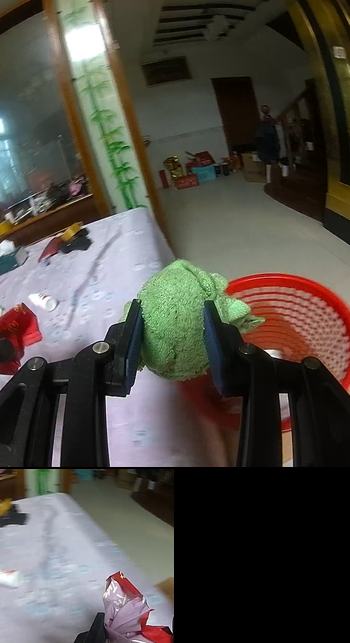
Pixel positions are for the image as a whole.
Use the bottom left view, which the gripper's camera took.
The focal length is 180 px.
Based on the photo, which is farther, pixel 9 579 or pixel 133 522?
pixel 133 522

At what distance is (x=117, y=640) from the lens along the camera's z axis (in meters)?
0.098

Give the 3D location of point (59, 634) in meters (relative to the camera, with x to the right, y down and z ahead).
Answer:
(-0.044, 0.108, 0.235)

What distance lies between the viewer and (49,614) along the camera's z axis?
264mm

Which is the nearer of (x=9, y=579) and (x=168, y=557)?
(x=9, y=579)

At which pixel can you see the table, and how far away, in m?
(48, 540), 0.432 m

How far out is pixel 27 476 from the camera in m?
0.955

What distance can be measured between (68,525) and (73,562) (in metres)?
0.162

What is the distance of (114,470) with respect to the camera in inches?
161.60

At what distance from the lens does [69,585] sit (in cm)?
31.1

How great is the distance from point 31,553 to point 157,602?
287 millimetres

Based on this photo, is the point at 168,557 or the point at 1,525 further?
the point at 168,557

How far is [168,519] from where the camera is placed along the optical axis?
2.236 m

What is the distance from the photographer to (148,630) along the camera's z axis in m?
0.093

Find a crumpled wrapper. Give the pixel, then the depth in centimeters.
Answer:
(130, 624), 9.7 centimeters

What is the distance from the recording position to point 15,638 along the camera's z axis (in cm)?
23.1

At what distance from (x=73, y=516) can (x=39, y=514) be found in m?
0.120

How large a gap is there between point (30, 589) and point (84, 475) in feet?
13.228

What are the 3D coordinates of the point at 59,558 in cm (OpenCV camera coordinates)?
(-5.8, 0.5, 37.4)
